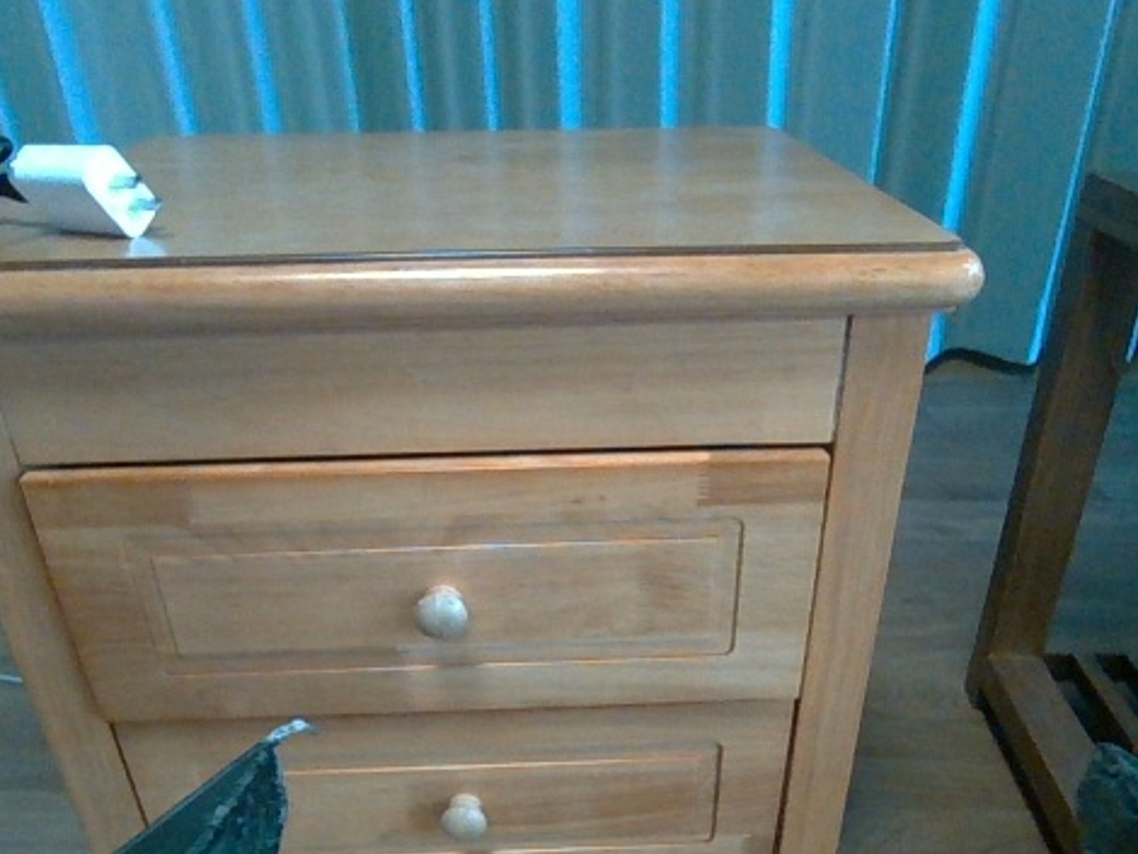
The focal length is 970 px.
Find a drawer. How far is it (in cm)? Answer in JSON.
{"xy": [427, 586], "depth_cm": 47.4}
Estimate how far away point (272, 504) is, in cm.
44.8
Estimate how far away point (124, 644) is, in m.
0.485
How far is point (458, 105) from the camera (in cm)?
145.3
